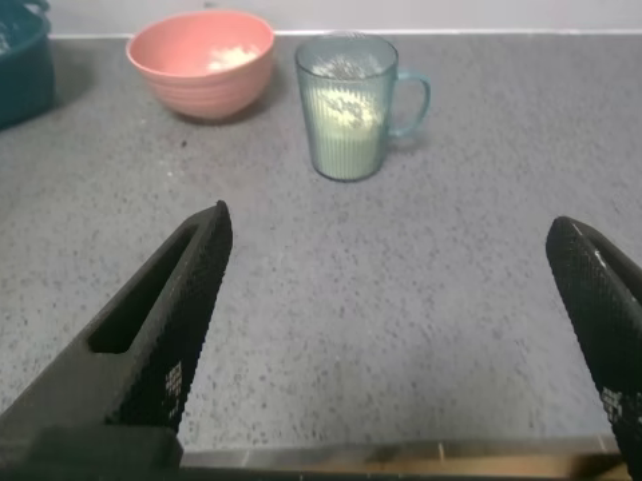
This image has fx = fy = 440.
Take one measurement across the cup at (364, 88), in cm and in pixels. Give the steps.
True size ≈ 12.1 cm
Edge pixels: (355, 35), (378, 170)
Size in pixels = √((378 - 355)² + (170 - 35)²) = 137 px
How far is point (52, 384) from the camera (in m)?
0.07
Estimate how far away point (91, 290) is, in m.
0.33
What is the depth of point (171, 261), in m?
0.10
